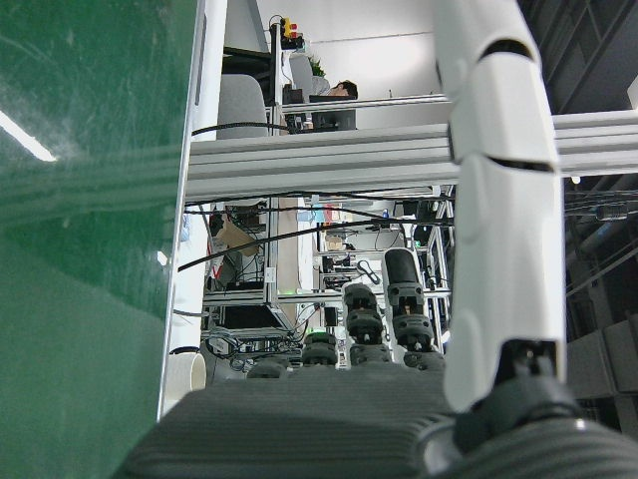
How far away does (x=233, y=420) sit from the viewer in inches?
3.22

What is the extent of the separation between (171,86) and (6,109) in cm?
16.6

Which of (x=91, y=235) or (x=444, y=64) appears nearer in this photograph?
(x=444, y=64)

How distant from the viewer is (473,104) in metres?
0.078

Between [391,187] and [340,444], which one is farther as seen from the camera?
[391,187]

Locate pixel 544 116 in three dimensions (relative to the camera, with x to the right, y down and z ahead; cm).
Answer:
(3.6, -2.1, 7.5)

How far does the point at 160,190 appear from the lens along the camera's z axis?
292 millimetres

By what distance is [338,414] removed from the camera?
8.3 cm

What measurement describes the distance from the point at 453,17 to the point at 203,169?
415mm

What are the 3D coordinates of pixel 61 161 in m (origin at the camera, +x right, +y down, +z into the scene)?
(-0.108, -0.034, 0.192)

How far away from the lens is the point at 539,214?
0.070 metres

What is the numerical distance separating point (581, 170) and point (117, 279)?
1.434ft

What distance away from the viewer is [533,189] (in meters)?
0.071

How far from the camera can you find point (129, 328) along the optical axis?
24.3 cm

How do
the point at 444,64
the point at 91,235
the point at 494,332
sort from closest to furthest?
1. the point at 494,332
2. the point at 444,64
3. the point at 91,235

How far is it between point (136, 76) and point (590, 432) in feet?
0.901

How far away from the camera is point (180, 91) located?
0.335 meters

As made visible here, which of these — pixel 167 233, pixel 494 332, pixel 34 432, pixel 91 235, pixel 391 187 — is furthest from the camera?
pixel 391 187

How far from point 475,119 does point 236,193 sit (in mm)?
425

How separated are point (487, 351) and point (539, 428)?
12mm

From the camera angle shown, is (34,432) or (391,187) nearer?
(34,432)

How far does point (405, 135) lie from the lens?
47.9 centimetres

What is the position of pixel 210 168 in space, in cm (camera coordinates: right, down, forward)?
(-11.3, -7.7, 47.6)
